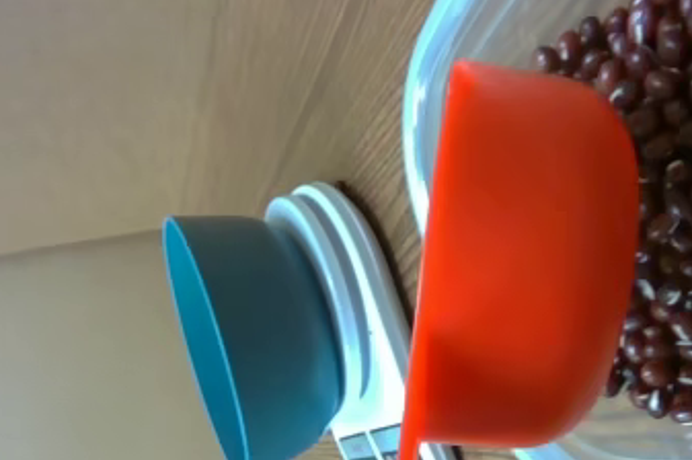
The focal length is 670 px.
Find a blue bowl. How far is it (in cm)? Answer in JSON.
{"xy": [245, 288], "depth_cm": 33.9}
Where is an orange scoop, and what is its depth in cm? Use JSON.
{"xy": [528, 259], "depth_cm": 9.3}
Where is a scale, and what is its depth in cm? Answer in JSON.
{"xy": [315, 210], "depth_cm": 38.2}
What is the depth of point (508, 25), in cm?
14.0
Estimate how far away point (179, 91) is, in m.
0.695
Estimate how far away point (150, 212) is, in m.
1.010
